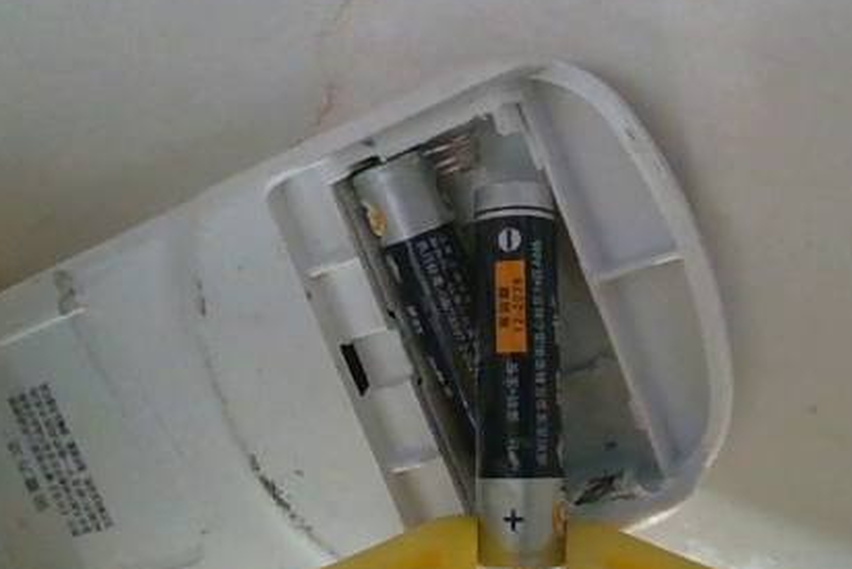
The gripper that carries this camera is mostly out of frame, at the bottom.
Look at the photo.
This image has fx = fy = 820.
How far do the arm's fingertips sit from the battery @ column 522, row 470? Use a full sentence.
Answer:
The battery @ column 522, row 470 lies roughly 13 millimetres from the fingertips.
